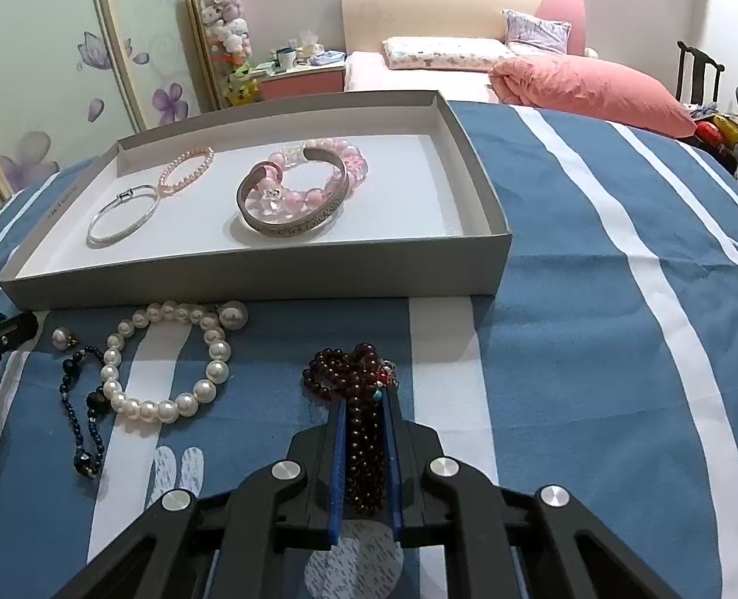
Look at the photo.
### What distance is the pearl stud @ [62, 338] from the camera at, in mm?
around 146 mm

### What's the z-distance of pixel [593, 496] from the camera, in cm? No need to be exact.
around 9 cm

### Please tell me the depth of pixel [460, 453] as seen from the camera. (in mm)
around 113 mm

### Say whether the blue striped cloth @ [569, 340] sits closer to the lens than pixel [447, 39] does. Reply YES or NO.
YES

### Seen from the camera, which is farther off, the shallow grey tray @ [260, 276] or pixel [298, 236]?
pixel [298, 236]

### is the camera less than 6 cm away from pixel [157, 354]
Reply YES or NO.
NO

